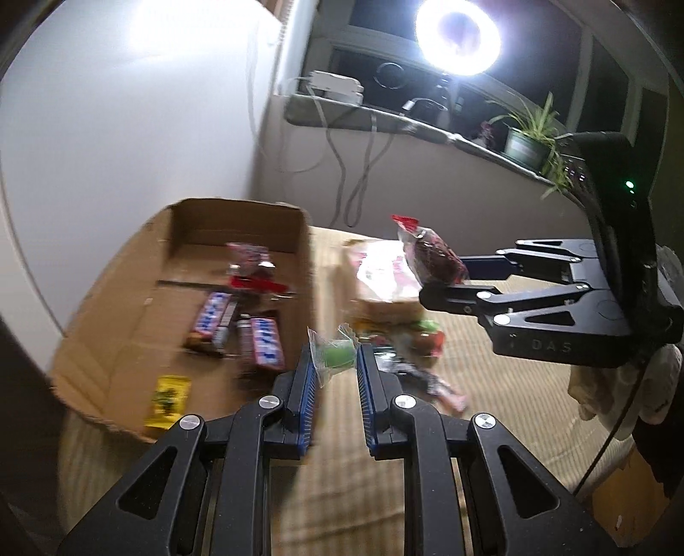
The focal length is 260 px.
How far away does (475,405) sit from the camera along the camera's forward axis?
20.3 centimetres

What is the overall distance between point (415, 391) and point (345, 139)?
23.13 inches

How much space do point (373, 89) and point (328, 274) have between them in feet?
4.952

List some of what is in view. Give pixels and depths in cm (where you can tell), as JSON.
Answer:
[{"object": "small green candy", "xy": [336, 353], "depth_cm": 11.8}, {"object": "plant", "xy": [532, 133], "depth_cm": 53.0}, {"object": "cardboard box", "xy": [140, 273], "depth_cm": 20.5}, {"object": "bagged sliced bread", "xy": [380, 277], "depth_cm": 26.5}, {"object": "striped tablecloth", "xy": [492, 409]}]

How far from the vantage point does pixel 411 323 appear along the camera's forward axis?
0.260 meters

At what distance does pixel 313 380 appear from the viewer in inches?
3.83

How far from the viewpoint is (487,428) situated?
0.192 feet

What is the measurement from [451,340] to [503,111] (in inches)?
59.06

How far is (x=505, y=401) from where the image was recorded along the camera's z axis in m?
0.208

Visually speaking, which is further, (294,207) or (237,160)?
(237,160)

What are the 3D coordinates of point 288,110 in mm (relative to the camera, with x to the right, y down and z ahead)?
(-115, -420, 535)

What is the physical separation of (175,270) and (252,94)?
41.0cm

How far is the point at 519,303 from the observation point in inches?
4.41

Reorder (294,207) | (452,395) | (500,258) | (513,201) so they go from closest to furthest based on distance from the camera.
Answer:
(500,258)
(452,395)
(294,207)
(513,201)

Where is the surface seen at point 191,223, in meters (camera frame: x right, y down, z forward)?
(-0.180, -0.074, 0.287)

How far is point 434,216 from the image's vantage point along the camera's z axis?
2.253 feet

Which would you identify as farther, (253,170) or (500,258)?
(253,170)

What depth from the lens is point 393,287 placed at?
10.09 inches
